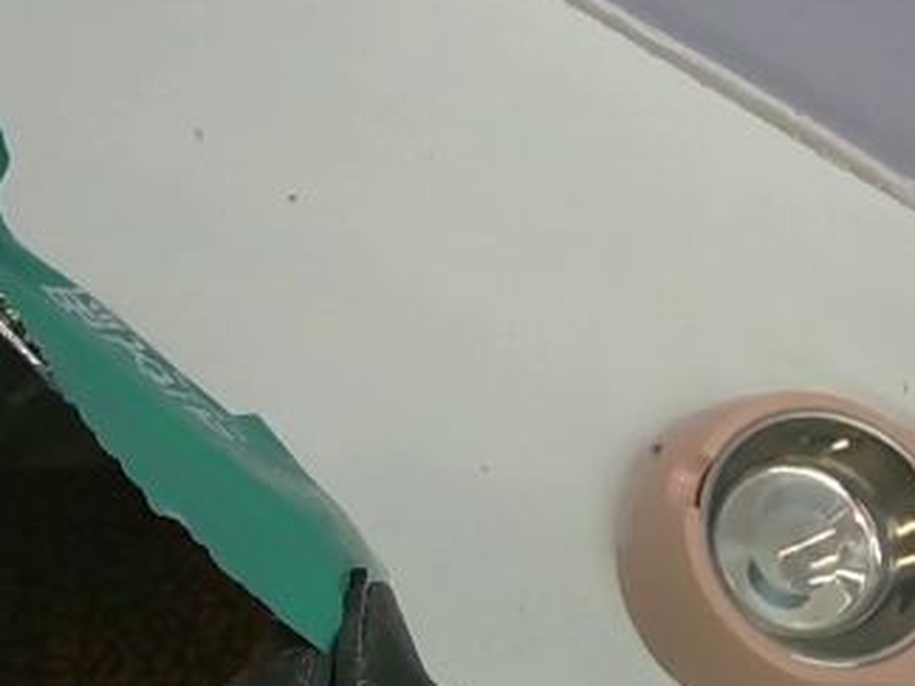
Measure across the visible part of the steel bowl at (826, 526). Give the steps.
Actual span ≈ 11.8 cm
Edge pixels: (768, 418), (885, 653)
Span in the image = √((885 − 768)² + (653 − 418)²) = 263 px
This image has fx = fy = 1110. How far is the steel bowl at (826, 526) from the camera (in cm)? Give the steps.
Distance from the camera = focal length × actual span ÷ span in the image = 1110 × 11.8 ÷ 263 = 49.8 cm
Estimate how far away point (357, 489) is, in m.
0.530
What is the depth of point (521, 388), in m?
0.558
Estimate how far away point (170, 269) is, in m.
0.553
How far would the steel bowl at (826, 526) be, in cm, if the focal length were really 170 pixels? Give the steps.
Distance from the camera = focal length × actual span ÷ span in the image = 170 × 11.8 ÷ 263 = 7.6 cm
